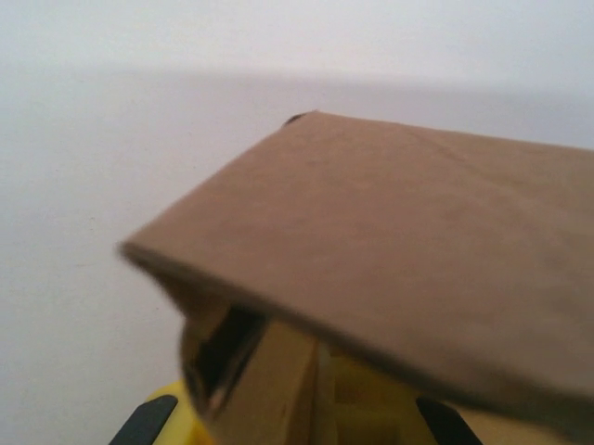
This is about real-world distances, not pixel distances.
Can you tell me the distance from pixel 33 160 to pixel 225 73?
0.239 ft

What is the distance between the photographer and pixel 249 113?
0.14 m

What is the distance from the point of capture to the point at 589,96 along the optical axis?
0.676 feet

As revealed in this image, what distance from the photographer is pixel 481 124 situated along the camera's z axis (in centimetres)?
17.4

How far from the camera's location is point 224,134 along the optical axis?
134 mm

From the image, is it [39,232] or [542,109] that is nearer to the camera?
[39,232]

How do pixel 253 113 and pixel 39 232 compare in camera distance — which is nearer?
pixel 39 232

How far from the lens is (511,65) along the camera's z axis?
0.19 meters

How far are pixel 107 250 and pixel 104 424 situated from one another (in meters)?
0.05

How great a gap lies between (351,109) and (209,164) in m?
0.07

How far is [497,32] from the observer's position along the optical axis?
0.649ft

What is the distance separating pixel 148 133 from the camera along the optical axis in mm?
126

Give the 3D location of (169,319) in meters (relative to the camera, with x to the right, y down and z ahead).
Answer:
(-0.038, 0.030, 0.111)

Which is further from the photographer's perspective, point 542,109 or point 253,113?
point 542,109

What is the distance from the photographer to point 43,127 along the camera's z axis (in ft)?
0.38

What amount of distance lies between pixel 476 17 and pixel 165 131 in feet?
0.59

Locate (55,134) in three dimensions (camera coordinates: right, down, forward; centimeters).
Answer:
(-7.7, -2.8, 11.7)

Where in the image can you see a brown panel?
[390,241]
